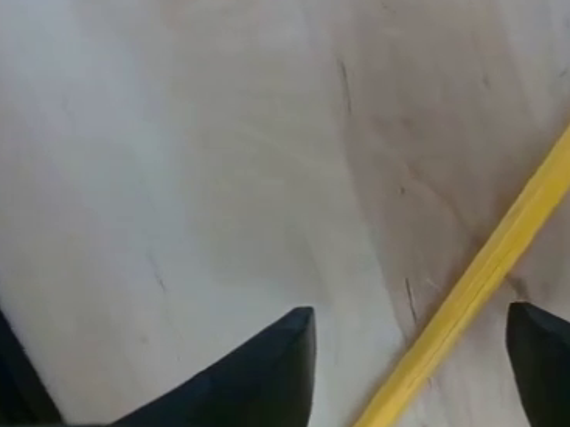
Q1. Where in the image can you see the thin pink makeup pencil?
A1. Not in this picture

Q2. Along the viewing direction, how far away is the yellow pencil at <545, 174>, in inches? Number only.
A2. 3.8

